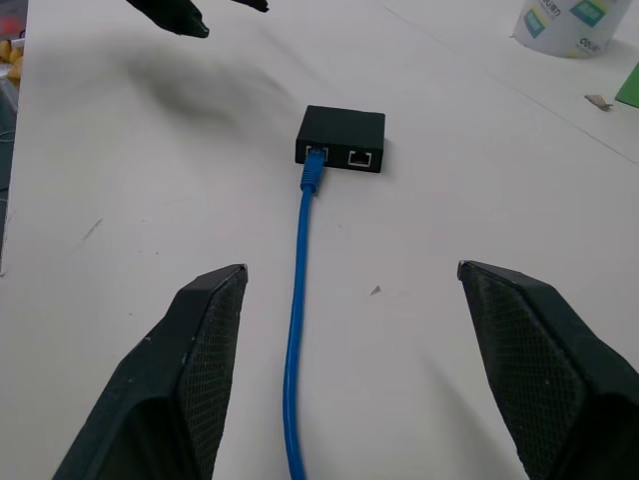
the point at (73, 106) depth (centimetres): 29
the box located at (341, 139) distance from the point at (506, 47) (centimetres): 29
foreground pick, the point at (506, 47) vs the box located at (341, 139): box located at (341, 139)
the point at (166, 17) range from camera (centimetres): 23
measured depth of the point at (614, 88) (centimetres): 37
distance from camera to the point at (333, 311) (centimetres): 18
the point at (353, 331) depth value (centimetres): 17
